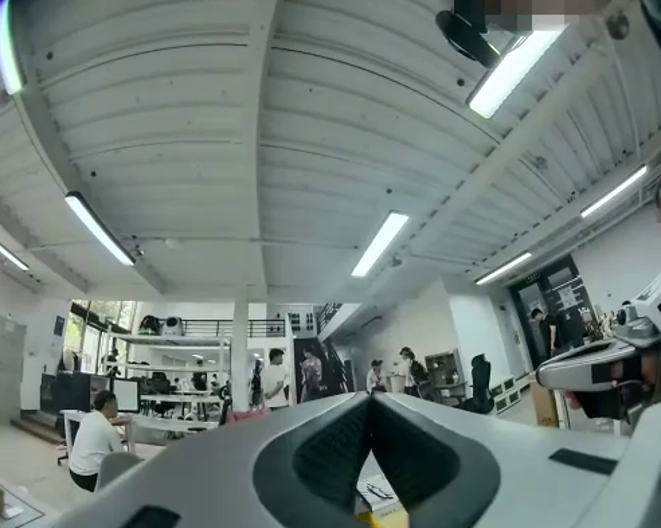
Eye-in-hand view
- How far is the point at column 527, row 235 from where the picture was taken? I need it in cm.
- About 250.8 cm from the camera.
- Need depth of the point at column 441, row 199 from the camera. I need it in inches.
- About 82.2 in.
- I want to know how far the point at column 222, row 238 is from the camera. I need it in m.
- It's 2.507 m away.
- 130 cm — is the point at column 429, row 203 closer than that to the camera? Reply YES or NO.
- NO
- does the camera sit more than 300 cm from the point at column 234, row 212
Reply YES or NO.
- NO
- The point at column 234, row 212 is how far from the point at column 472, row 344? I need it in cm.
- Somewhere around 431.2 cm.
